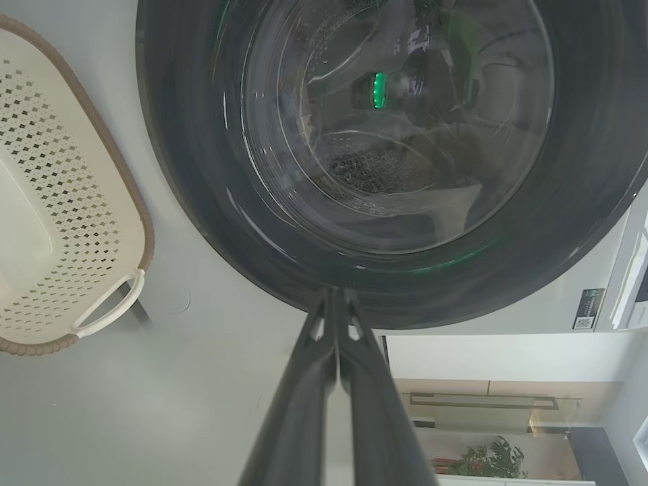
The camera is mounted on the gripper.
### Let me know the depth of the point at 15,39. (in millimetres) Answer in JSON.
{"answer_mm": 319}

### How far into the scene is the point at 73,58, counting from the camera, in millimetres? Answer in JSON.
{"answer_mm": 343}

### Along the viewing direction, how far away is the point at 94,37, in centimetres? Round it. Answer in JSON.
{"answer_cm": 33}

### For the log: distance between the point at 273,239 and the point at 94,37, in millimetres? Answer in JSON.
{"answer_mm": 274}

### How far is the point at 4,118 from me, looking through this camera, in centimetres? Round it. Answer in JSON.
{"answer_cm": 36}

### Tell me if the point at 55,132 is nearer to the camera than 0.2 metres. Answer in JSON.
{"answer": false}

